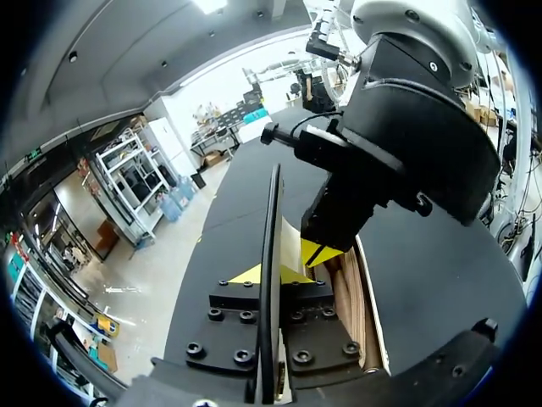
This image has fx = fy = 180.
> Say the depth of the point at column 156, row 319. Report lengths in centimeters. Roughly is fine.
130
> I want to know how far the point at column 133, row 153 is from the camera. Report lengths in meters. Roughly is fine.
2.95
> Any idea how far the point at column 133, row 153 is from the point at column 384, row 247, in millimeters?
4311
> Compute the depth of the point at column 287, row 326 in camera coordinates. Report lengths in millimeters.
64
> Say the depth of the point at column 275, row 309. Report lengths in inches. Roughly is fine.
3
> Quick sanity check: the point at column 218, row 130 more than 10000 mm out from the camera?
No
